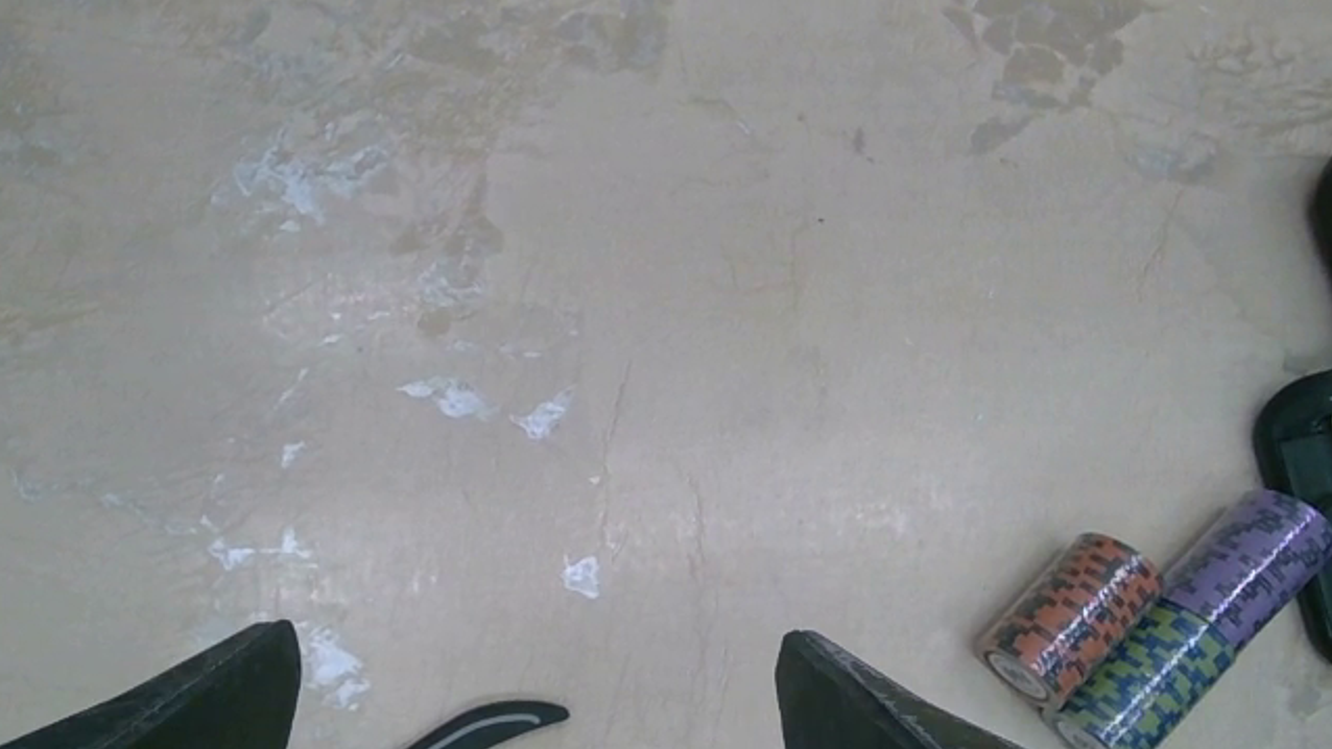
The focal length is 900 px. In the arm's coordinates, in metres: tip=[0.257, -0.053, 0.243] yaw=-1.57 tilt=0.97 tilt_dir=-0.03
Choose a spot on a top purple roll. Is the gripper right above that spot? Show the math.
Top purple roll: pixel (1268, 543)
Spot straight below the gripper: (531, 621)
Offset right in the picture ~ 0.304 m
Offset up in the picture ~ 0.033 m
Picture right, in the arm's axes = (cos(yaw), sin(yaw)) = (cos(-1.57), sin(-1.57)) = (0.001, -1.000)
Picture up, in the arm's axes = (-sin(yaw), cos(yaw)) = (1.000, 0.001)
Move = offset right * picture right + offset up * picture up = 0.304 * (0.001, -1.000) + 0.033 * (1.000, 0.001) = (0.033, -0.304) m
Target = tip + move = (0.257, -0.053) + (0.033, -0.304) = (0.290, -0.357) m
Distance to move = sqrt(0.033**2 + (-0.304)**2) = 0.306 m
Lined up (within 0.02 m)? 0.306 >= 0.02, so no
